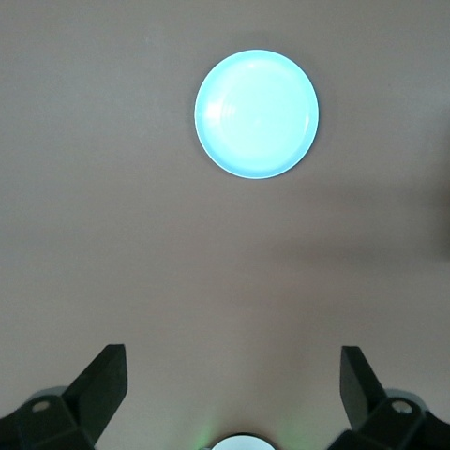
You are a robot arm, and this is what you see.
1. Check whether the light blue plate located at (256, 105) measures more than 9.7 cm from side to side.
yes
